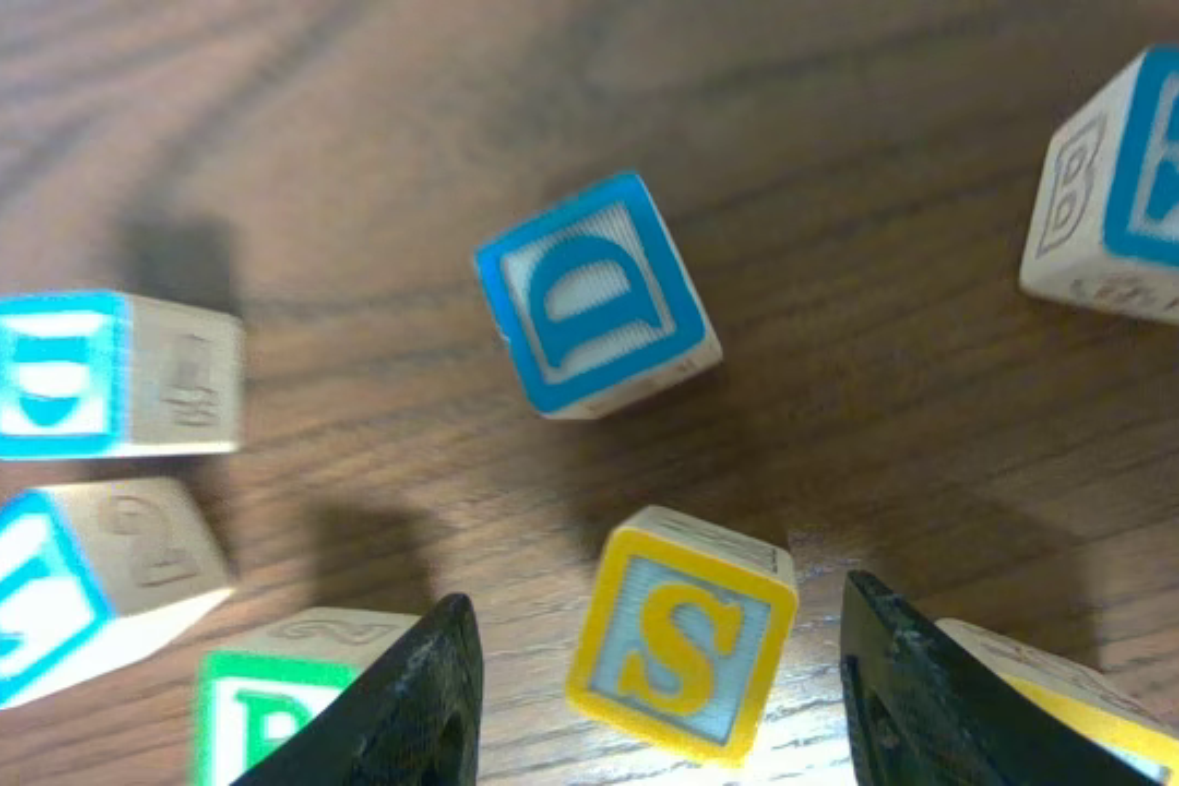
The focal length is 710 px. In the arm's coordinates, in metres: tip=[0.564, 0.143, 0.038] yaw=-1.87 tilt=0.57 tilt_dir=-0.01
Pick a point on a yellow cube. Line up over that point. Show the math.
Yellow cube: at (695, 601)
Where the gripper would land: (654, 629)
Offset right in the image ≈ 0.006 m
Offset up in the image ≈ 0.004 m
Image right, in the arm's axes = (cos(yaw), sin(yaw)) = (cos(-1.87), sin(-1.87)) = (-0.295, -0.956)
Image up, in the arm's axes = (-sin(yaw), cos(yaw)) = (0.956, -0.295)
Move = offset right × image right + offset up × image up = 0.006 × (-0.295, -0.956) + 0.004 × (0.956, -0.295) = (0.002, -0.007) m
Target = tip + move = (0.564, 0.143) + (0.002, -0.007) = (0.566, 0.136) m
Length of the move = √(0.002² + (-0.007)²) = 0.007 m
Lined up already (within 0.02 m)? 0.007 < 0.02, so yes
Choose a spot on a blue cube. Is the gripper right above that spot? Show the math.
Blue cube: at (588, 284)
Where the gripper would land: (654, 629)
Offset right in the image ≈ -0.010 m
Offset up in the image ≈ 0.053 m
Image right, in the arm's axes = (cos(yaw), sin(yaw)) = (cos(-1.87), sin(-1.87)) = (-0.295, -0.956)
Image up, in the arm's axes = (-sin(yaw), cos(yaw)) = (0.956, -0.295)
Move = offset right × image right + offset up × image up = -0.010 × (-0.295, -0.956) + 0.053 × (0.956, -0.295) = (0.054, -0.006) m
Target = tip + move = (0.564, 0.143) + (0.054, -0.006) = (0.618, 0.137) m
Length of the move = √(0.054² + (-0.006)²) = 0.054 m
Lined up (within 0.02 m)? 0.054 ≥ 0.02, so no
